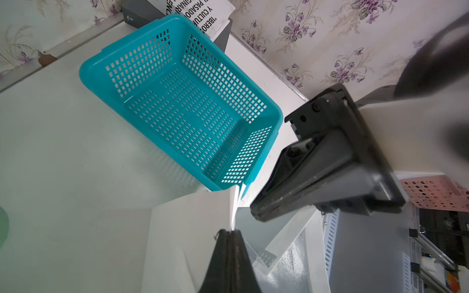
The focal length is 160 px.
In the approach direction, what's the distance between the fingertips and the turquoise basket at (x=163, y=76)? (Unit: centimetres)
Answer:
40.1
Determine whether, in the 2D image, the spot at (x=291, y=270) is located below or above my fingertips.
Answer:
below
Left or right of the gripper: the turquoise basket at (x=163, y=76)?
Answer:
left
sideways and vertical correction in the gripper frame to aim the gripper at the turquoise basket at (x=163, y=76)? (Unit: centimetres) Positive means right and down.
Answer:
-17.8, -4.1
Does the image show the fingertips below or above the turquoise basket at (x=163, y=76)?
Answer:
below
